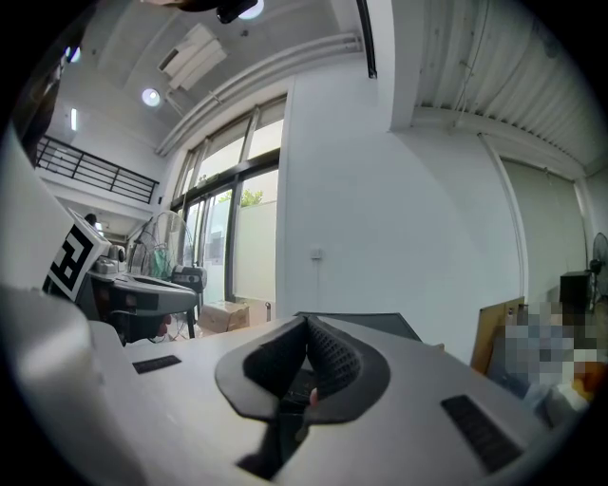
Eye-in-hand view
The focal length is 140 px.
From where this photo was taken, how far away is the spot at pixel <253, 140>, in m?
2.309
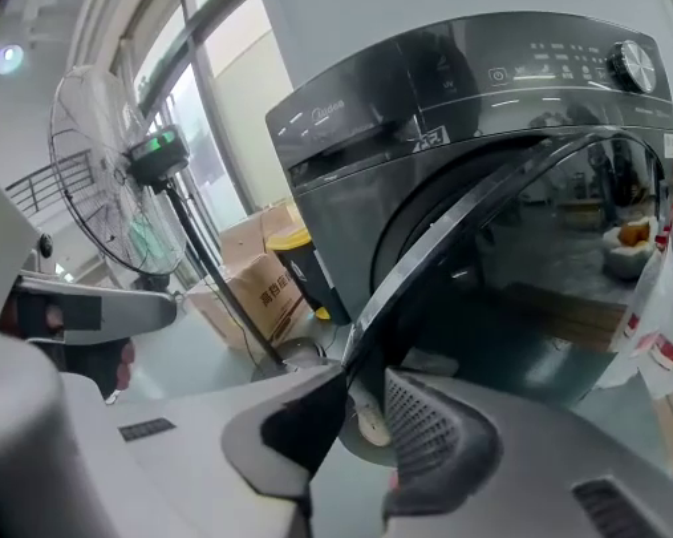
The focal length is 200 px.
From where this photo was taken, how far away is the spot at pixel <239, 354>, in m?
1.325
